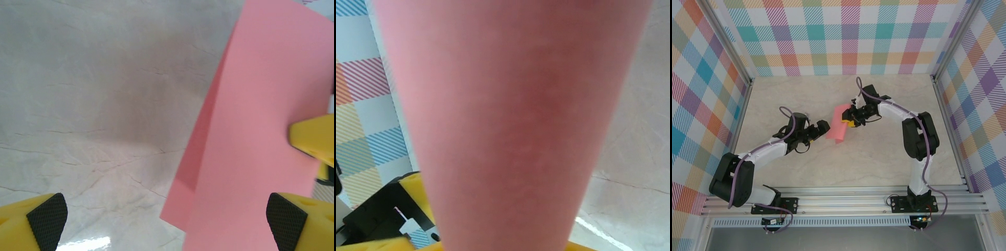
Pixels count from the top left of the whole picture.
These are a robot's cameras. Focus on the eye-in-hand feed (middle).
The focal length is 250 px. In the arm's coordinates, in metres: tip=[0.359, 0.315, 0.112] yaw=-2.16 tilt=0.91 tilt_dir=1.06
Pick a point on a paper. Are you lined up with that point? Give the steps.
Paper: pixel (508, 127)
Where the gripper would land if lowered straight down: (639, 157)
Gap right in the image ≈ 0.020 m (measured in the arm's xy plane; from this camera angle, the point appears left of the landing spot)
Gap up in the image ≈ 0.060 m
Image right, in the arm's axes = (cos(yaw), sin(yaw)) = (cos(-2.16), sin(-2.16)) = (-0.556, -0.831)
Image up, in the arm's axes = (-sin(yaw), cos(yaw)) = (0.831, -0.556)
Move = gap right × image right + gap up × image up = 0.020 × (-0.556, -0.831) + 0.060 × (0.831, -0.556) = (0.039, -0.050) m
Goal = tip + move = (0.359, 0.315) + (0.039, -0.050) = (0.398, 0.265) m
Length of the move = √(0.039² + (-0.050)²) = 0.063 m
Lined up (within 0.02 m)? 0.063 ≥ 0.02, so no
